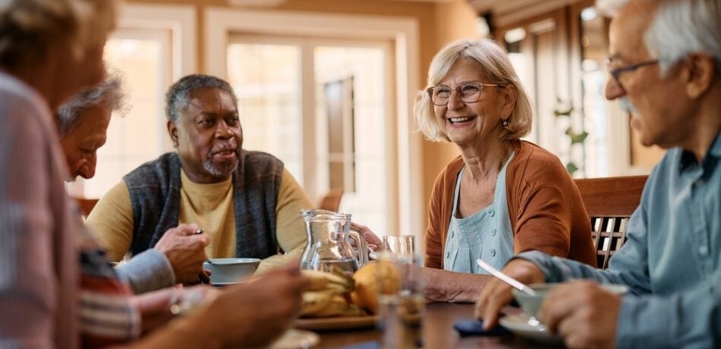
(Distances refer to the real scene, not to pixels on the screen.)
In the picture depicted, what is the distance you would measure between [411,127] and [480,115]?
14.6 ft

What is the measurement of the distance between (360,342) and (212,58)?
5183 millimetres

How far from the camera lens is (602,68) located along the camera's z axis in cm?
529

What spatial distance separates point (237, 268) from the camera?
1.96m

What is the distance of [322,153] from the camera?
6.69 m

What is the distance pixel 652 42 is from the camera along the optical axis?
4.24 ft

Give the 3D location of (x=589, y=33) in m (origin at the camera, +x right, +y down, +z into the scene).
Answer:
(1.54, -0.95, 5.44)

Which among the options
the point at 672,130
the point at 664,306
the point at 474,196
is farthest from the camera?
the point at 474,196

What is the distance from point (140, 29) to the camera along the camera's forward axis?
242 inches

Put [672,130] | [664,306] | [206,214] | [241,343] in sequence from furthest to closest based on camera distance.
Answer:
[206,214]
[672,130]
[664,306]
[241,343]

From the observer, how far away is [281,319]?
0.91 meters

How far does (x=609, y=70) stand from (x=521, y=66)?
4748 millimetres

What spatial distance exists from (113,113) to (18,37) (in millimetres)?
1650

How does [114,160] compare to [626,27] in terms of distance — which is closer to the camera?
[626,27]

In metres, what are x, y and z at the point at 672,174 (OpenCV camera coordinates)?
(0.54, 0.00, 1.39)

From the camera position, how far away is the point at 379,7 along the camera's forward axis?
21.8 ft

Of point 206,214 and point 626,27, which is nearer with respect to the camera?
point 626,27

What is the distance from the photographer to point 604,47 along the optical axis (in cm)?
525

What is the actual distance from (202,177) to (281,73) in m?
3.89

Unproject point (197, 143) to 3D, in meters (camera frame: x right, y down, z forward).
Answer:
(-0.55, -0.11, 2.76)

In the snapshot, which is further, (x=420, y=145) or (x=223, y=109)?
(x=420, y=145)

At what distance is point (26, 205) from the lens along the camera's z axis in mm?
729

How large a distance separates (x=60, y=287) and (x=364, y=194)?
238 inches
